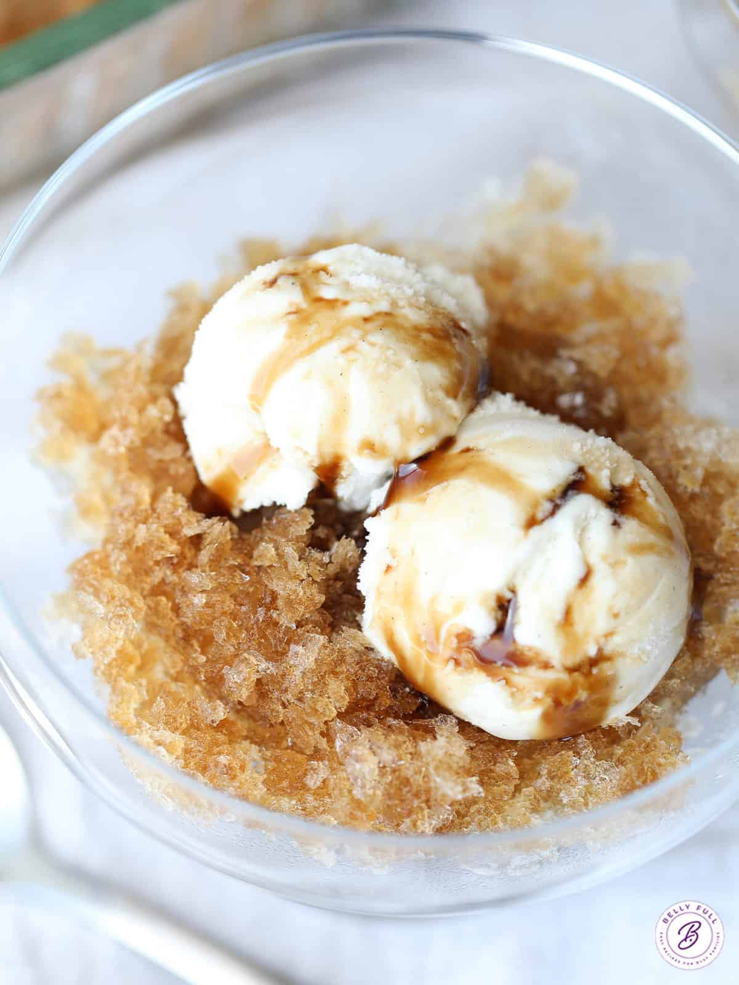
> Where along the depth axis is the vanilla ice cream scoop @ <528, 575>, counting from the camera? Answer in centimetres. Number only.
21.4
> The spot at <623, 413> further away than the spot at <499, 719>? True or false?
true
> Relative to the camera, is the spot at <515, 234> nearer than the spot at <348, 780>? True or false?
false
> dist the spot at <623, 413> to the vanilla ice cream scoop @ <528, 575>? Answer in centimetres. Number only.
6.0
